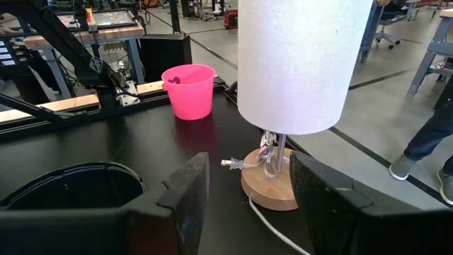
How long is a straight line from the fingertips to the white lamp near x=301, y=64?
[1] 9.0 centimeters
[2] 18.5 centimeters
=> [2]
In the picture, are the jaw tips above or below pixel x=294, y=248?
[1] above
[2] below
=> [1]
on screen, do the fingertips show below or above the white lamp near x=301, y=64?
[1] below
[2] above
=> [1]
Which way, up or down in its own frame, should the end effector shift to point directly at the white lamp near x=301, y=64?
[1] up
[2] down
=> [1]
